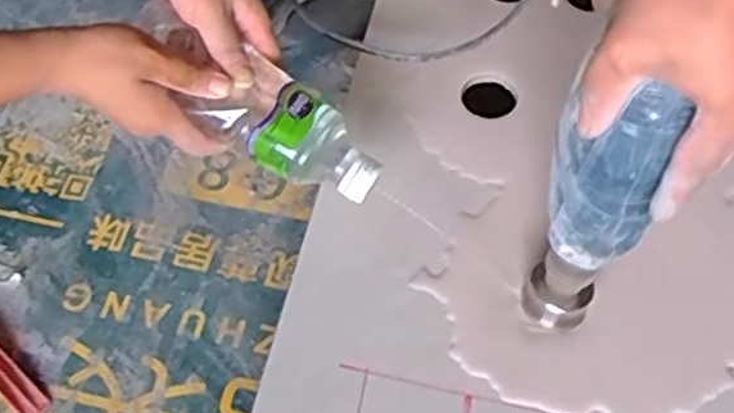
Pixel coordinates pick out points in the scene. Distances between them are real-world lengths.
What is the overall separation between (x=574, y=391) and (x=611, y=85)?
0.233m

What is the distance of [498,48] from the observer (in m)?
0.658

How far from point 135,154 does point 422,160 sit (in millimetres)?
254

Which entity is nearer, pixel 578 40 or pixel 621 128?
pixel 621 128

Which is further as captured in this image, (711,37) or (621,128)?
(621,128)

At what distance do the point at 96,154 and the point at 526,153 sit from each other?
367 millimetres

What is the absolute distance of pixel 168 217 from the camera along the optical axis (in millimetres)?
646

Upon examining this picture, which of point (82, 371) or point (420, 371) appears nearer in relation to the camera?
point (420, 371)

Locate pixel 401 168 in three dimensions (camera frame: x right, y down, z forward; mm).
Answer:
(26, -29, 609)

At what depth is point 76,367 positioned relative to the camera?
1.912ft

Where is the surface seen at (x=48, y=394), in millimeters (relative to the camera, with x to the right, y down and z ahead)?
(-237, 140, 573)

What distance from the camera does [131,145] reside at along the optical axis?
2.223ft

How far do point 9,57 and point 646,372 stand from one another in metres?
0.455

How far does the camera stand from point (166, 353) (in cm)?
59.0

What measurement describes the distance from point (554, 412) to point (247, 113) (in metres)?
0.284

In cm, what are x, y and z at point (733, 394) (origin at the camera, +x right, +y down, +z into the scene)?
(23.8, 12.2, 52.4)

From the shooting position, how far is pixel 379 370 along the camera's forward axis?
527mm

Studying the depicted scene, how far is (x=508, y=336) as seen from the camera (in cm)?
54.1

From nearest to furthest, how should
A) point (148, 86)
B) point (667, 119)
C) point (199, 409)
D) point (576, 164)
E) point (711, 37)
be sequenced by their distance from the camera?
point (711, 37) < point (667, 119) < point (576, 164) < point (148, 86) < point (199, 409)

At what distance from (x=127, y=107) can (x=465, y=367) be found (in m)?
0.282

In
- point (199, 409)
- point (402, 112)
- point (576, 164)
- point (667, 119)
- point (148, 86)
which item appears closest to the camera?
point (667, 119)

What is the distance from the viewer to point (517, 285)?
0.563 meters

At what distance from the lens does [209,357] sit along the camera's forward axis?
59.0cm
